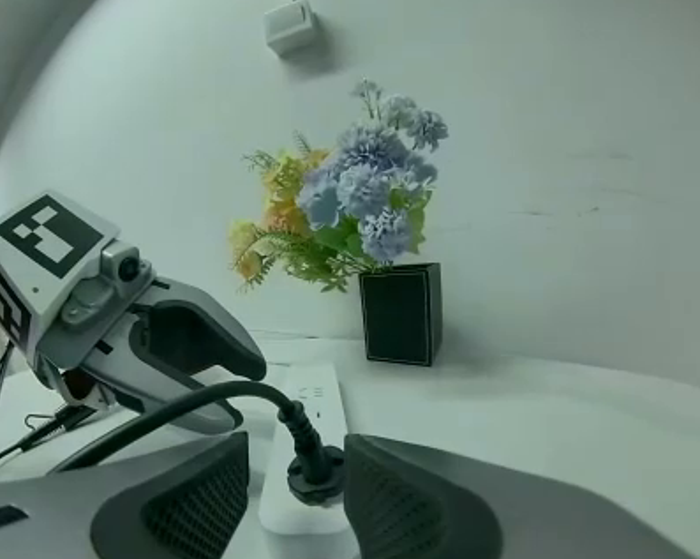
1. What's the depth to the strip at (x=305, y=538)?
9.2 cm
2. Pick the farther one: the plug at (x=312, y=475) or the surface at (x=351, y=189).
The surface at (x=351, y=189)
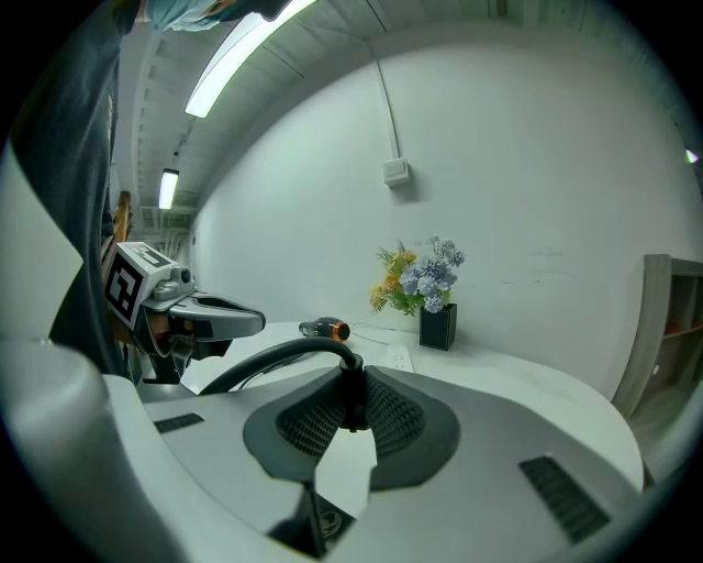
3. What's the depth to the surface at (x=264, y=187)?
99.3 cm
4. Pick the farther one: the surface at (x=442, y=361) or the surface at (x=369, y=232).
The surface at (x=369, y=232)
